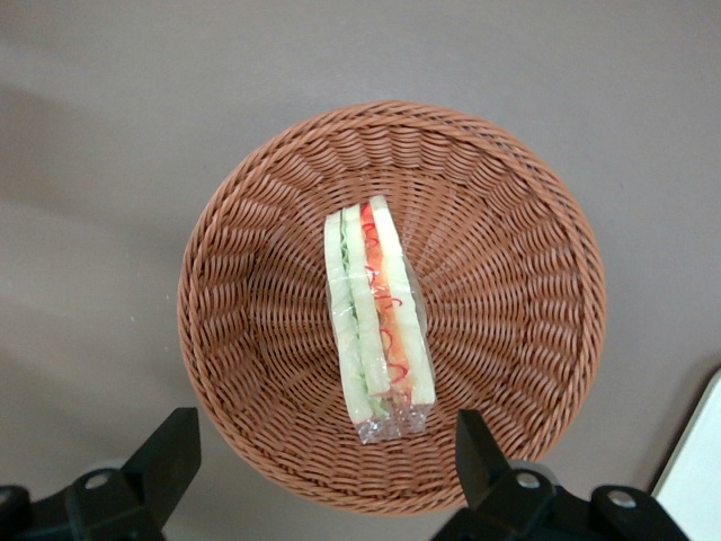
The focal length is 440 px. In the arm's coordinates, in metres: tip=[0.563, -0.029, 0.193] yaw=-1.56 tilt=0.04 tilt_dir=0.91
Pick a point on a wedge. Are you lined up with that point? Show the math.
Wedge: pixel (373, 327)
Going straight down, the gripper lands at: (345, 349)
Error right in the image ≈ 0.016 m
Error up in the image ≈ 0.011 m
Image right, in the arm's axes = (cos(yaw), sin(yaw)) = (cos(-1.56), sin(-1.56)) = (0.011, -1.000)
Image up, in the arm's axes = (-sin(yaw), cos(yaw)) = (1.000, 0.011)
Move = error right · image right + error up · image up = 0.016 · (0.011, -1.000) + 0.011 · (1.000, 0.011) = (0.011, -0.016) m
Goal = tip + move = (0.563, -0.029) + (0.011, -0.016) = (0.574, -0.045) m
Length of the move = √(0.011² + (-0.016)²) = 0.019 m
Lined up (within 0.02 m)? 0.019 < 0.02, so yes
